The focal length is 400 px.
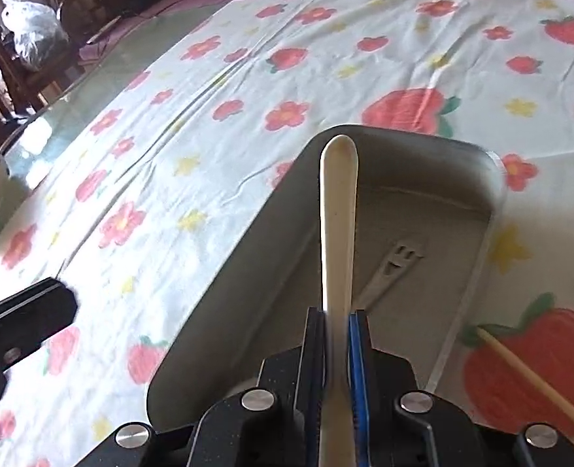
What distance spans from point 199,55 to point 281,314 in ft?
1.490

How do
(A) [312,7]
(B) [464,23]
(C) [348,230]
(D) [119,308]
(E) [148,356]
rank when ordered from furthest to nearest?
(A) [312,7] > (B) [464,23] > (D) [119,308] > (E) [148,356] > (C) [348,230]

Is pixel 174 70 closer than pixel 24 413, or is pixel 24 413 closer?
pixel 24 413

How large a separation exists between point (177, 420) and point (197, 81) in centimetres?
42.3

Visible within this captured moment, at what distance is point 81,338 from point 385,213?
0.255 m

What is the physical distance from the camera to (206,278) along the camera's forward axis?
283 millimetres

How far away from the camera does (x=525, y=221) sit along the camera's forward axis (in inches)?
8.73

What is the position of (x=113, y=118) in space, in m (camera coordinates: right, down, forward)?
(-0.249, -0.159, 0.516)

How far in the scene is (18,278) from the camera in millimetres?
375

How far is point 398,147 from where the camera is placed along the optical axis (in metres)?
0.237

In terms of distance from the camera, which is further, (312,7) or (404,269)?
(312,7)

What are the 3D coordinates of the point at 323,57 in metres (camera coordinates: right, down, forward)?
(0.037, -0.197, 0.419)

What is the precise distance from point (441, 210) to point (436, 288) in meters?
0.056

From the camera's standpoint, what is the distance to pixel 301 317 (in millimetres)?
239

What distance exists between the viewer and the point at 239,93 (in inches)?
16.86

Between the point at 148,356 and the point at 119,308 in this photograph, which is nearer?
the point at 148,356

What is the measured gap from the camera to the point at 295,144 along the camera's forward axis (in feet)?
1.109

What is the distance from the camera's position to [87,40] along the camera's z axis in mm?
1375

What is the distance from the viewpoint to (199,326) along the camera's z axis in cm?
20.3

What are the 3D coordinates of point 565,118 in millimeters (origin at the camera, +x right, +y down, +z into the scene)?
(221, -93, 257)

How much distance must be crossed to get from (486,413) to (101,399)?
0.810 ft

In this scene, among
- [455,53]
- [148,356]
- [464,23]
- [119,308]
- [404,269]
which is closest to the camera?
[404,269]

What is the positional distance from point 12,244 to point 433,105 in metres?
0.502
